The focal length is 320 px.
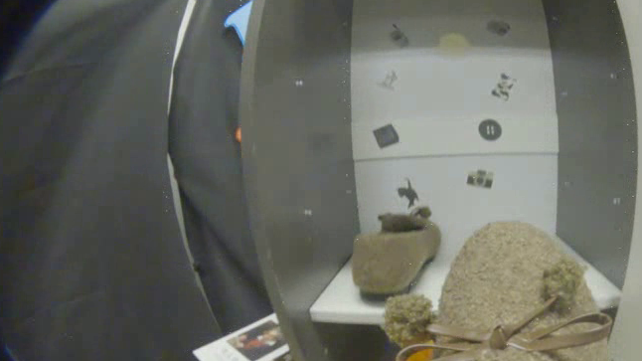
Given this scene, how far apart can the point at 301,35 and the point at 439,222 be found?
394 mm

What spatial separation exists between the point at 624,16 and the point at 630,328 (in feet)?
1.21

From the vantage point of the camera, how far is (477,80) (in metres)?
0.47

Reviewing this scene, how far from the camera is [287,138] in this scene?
0.35 metres

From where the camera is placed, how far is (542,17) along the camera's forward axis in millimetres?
410

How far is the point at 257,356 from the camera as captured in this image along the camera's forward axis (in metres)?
0.54

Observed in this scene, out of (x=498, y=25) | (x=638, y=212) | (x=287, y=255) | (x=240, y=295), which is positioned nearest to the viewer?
(x=638, y=212)

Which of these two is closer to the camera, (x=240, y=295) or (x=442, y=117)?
(x=442, y=117)

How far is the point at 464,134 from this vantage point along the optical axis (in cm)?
47.6

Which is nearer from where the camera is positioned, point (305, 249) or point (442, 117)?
point (305, 249)

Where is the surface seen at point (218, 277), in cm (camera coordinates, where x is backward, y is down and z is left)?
(-96.2, 33.3, 35.9)

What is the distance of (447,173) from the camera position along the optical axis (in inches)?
19.25

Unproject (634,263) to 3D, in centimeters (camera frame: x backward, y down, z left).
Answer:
(-17.6, 8.3, -27.9)

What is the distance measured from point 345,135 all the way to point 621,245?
42.7 centimetres

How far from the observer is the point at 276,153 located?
33.3 cm

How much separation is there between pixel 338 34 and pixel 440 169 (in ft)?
1.03

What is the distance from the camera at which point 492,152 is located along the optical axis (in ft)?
1.51
